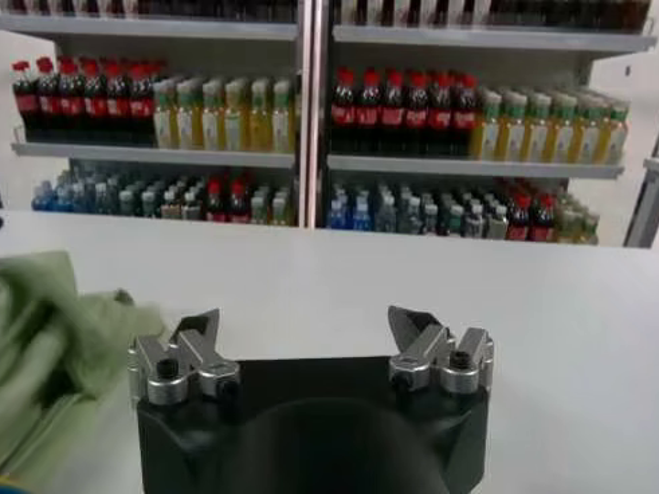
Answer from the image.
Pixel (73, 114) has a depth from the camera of 1.31 m.
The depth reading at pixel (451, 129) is 1.33 m.
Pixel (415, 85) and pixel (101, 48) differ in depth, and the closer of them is pixel (415, 85).
